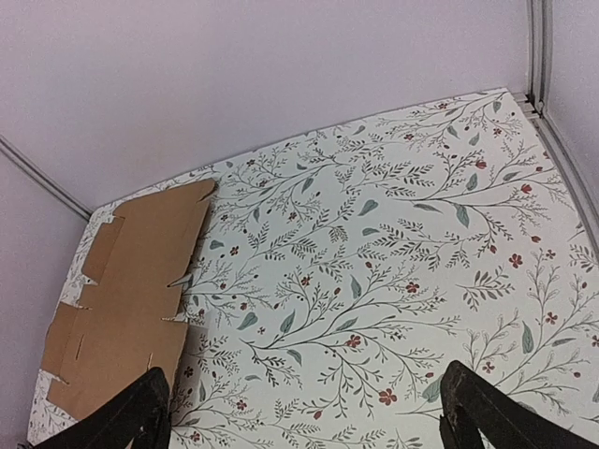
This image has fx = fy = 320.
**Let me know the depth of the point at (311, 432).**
About 30.0 centimeters

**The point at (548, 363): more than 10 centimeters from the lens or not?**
Yes

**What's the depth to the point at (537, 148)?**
About 36.1 centimeters

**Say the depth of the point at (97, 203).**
About 82.9 centimeters

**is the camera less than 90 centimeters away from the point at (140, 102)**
Yes

